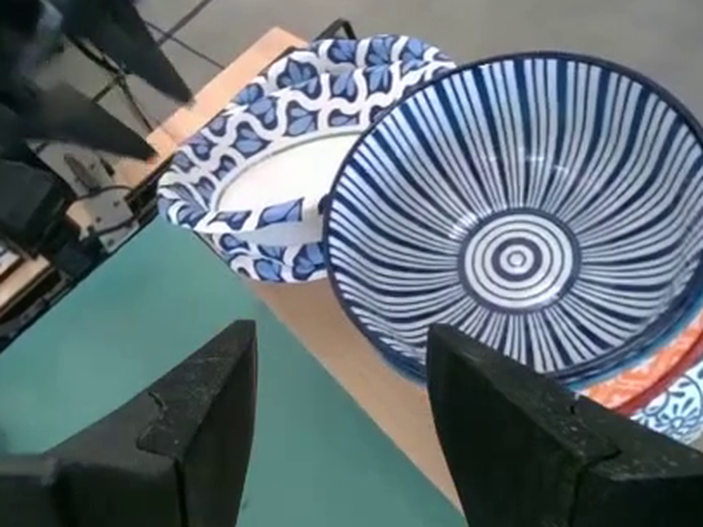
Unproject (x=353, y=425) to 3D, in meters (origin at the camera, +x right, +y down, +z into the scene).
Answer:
(0.000, 0.134, 0.469)

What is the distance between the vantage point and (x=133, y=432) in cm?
6.3

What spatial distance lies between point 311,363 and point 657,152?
14.94 inches

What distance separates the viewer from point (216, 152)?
0.370 metres

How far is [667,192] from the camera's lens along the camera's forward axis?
0.180 meters

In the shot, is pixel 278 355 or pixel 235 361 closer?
pixel 235 361

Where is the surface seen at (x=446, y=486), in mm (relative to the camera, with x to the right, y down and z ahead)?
(43, 104, 269)

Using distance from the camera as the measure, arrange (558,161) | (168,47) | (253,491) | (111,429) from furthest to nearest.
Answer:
(168,47)
(253,491)
(558,161)
(111,429)

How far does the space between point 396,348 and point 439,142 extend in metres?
0.085

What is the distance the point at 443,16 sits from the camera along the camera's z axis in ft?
6.354

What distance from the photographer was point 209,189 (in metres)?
0.363

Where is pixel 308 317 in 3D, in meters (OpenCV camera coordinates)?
(-0.028, 0.034, 0.354)

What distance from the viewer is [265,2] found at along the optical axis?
2413mm

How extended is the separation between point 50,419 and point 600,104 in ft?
1.992

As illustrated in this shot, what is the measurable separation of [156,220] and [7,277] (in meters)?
0.228

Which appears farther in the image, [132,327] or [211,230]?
[132,327]

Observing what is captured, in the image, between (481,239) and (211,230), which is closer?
(481,239)

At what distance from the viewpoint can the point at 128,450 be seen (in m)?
0.059

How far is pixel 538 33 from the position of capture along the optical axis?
5.694ft

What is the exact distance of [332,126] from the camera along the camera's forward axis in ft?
1.211

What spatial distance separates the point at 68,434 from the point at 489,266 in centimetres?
52.2

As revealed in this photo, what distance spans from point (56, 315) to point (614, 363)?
0.680 metres

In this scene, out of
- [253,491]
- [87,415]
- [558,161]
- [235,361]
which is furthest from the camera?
[87,415]
